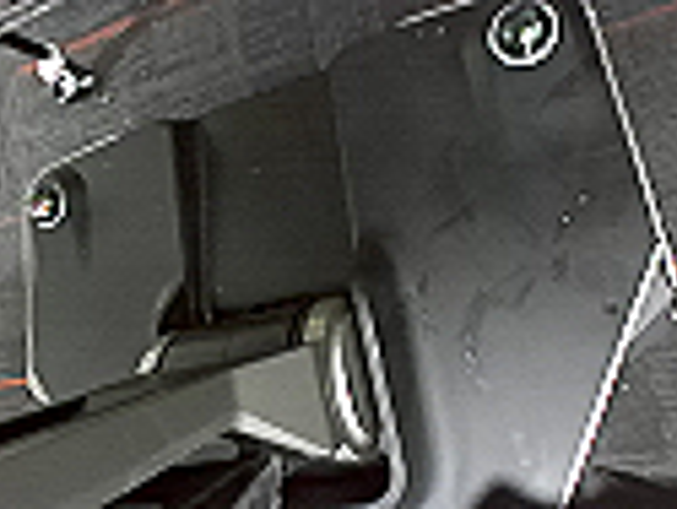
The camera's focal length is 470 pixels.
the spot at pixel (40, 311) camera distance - 55.5 cm
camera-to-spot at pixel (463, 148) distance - 40.5 cm
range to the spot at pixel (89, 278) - 53.3 cm
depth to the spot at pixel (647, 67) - 50.9 cm
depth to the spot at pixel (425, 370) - 39.2 cm
